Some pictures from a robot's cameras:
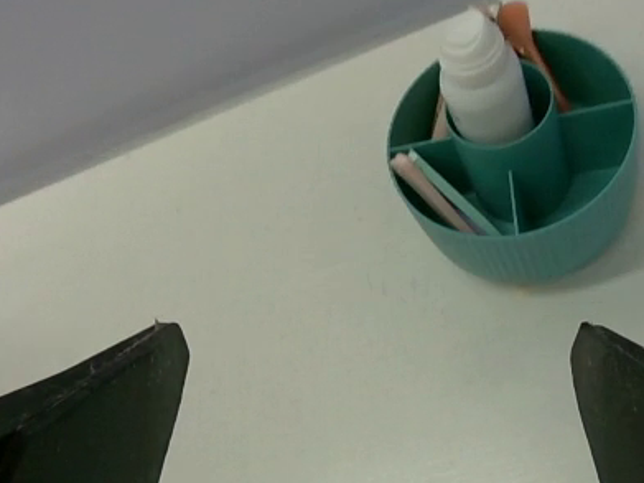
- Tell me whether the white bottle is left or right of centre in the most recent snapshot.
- Right.
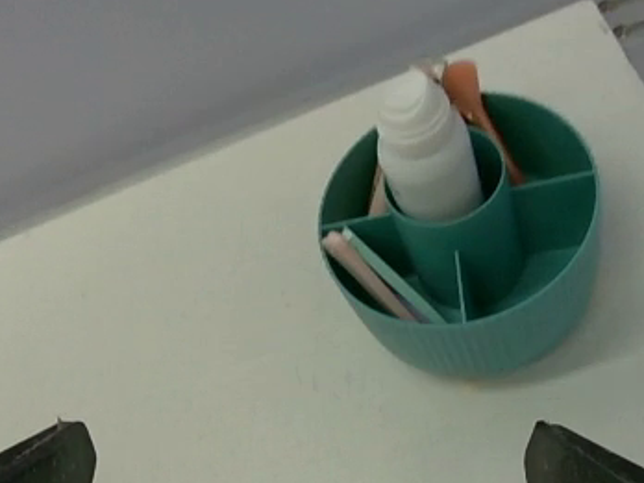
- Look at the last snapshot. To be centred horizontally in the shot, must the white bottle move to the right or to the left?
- Left.
